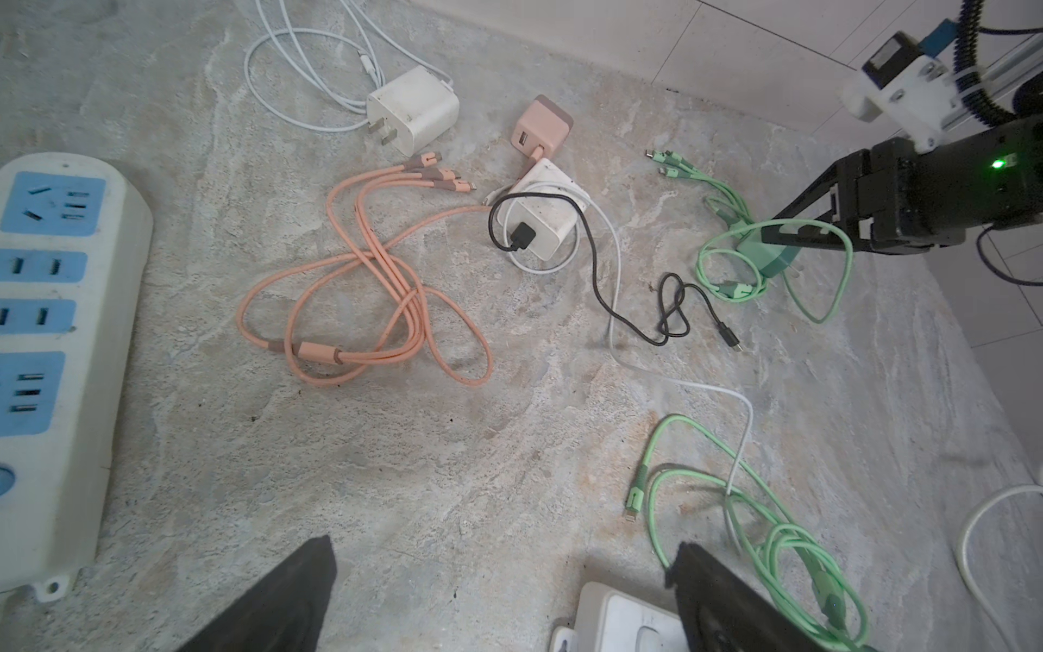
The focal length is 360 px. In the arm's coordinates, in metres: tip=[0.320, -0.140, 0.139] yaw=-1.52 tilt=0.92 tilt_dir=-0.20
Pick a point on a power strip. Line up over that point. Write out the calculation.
Power strip: at (77, 215)
Spot straight below the gripper: (427, 537)
Offset right in the image: about -0.190 m
Offset up in the image: about 0.141 m
Image right, in the arm's axes = (cos(yaw), sin(yaw)) = (cos(-1.52), sin(-1.52)) = (0.051, -0.999)
Image up, in the arm's axes = (-sin(yaw), cos(yaw)) = (0.999, 0.051)
Move = offset right * image right + offset up * image up = -0.190 * (0.051, -0.999) + 0.141 * (0.999, 0.051) = (0.131, 0.197) m
New position = tip + move = (0.320, -0.140) + (0.131, 0.197) = (0.451, 0.057) m
Distance to move = sqrt(0.131^2 + 0.197^2) = 0.237 m
Lined up already (within 0.02 m)? 0.237 >= 0.02, so no
